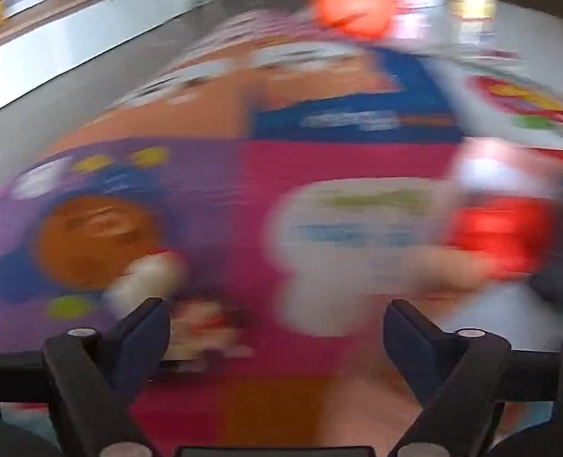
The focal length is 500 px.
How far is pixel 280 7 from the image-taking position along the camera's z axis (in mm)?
2185

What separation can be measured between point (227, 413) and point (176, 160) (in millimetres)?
201

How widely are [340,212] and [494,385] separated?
276 mm

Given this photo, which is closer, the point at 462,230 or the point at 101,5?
the point at 462,230

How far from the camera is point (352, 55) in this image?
495 mm

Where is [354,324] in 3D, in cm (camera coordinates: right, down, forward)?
(4.1, 5.5, 28.3)

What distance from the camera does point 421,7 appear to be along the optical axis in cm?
99.7

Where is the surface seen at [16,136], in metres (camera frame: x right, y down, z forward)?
(-0.834, -0.278, 1.418)

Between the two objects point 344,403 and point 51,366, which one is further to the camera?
point 344,403

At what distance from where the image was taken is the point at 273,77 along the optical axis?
17.95 inches

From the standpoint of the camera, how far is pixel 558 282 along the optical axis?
0.221 metres

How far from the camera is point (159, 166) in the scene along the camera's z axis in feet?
1.207

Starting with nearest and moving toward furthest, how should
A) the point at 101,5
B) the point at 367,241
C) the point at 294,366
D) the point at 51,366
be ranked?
the point at 51,366, the point at 294,366, the point at 367,241, the point at 101,5

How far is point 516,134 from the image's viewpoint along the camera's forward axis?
0.408 m

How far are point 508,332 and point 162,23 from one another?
2.122 meters

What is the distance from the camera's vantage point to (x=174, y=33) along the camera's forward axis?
196.4cm

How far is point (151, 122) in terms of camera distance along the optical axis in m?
0.408

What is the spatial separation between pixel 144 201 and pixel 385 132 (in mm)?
200

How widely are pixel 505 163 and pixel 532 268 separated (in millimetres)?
75

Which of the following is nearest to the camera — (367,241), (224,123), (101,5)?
(367,241)

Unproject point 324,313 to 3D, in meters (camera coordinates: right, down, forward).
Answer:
(0.025, 0.049, 0.289)

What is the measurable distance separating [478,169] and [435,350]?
0.722 ft

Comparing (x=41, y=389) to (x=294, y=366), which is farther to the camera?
(x=294, y=366)
